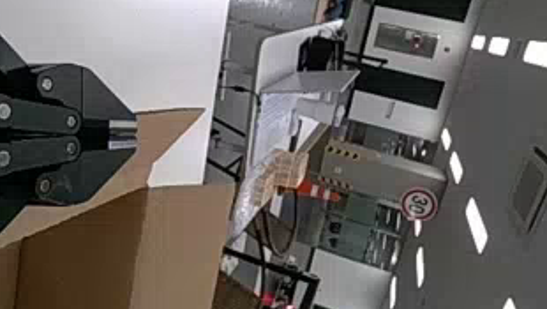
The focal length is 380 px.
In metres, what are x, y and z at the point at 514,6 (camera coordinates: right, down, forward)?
(4.242, -2.613, 6.367)

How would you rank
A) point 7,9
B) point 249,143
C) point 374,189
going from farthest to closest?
point 374,189
point 249,143
point 7,9

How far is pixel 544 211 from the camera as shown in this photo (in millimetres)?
3493

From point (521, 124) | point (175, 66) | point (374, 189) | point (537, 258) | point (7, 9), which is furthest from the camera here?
point (374, 189)

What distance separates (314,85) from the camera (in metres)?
1.109

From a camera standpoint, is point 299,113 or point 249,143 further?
point 299,113

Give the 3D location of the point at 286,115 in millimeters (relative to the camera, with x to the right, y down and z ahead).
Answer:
(50, -146, 1413)

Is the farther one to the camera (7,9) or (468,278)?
(468,278)

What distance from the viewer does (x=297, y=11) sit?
3.736 m

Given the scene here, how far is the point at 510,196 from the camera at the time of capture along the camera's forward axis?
4241 mm

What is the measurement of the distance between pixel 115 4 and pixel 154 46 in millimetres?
73

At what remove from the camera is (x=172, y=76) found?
466mm

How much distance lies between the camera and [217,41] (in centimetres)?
53.2

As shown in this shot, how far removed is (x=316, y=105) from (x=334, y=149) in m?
7.158

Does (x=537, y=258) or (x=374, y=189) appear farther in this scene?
(x=374, y=189)

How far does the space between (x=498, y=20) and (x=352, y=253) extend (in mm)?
7638

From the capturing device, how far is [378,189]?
328.33 inches

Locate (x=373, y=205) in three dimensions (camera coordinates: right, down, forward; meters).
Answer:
(3.108, 1.582, 11.848)

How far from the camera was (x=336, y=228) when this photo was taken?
12156 mm

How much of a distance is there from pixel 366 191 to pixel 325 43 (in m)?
7.287

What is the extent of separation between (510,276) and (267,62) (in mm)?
3971

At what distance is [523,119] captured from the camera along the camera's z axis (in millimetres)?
4615

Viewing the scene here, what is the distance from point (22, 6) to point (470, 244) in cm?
604.9
